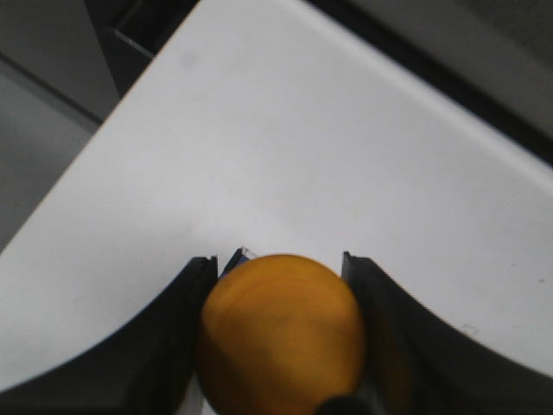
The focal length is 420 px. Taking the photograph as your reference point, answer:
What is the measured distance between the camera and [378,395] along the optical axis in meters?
0.09

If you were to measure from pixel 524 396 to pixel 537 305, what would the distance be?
0.22 meters

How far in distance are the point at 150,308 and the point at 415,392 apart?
0.06 m

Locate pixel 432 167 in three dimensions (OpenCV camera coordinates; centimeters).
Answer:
(9.3, -1.3, 25.6)

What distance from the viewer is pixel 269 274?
0.334ft

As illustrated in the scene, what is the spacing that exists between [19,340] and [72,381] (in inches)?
6.52

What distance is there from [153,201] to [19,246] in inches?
2.58

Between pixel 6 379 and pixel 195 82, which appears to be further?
pixel 195 82

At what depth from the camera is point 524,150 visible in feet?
0.89

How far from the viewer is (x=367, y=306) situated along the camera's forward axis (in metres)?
0.10

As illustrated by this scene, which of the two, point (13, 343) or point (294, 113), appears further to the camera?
point (294, 113)

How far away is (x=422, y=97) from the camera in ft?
0.87

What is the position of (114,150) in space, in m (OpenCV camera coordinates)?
(-0.086, -0.020, 0.225)

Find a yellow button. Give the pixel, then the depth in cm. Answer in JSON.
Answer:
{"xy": [280, 333], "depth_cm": 9.3}

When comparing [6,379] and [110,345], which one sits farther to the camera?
[6,379]

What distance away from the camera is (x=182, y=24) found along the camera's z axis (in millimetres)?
249

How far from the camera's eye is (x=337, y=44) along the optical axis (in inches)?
10.40

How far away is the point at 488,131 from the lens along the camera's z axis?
268mm
